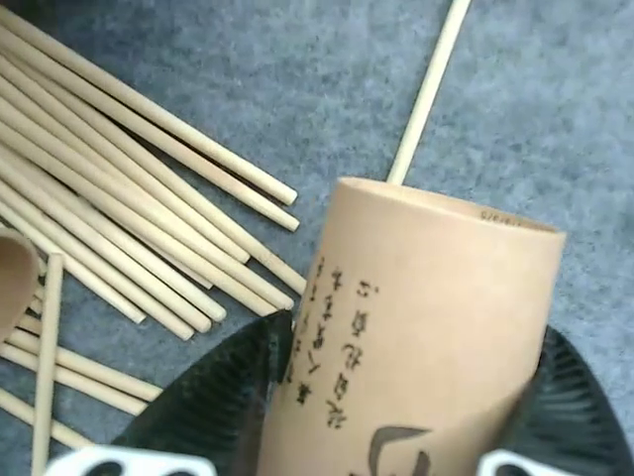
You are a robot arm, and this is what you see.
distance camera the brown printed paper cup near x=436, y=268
8.4 centimetres
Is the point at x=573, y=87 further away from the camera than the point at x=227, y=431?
yes
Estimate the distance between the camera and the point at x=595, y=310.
17.2 centimetres
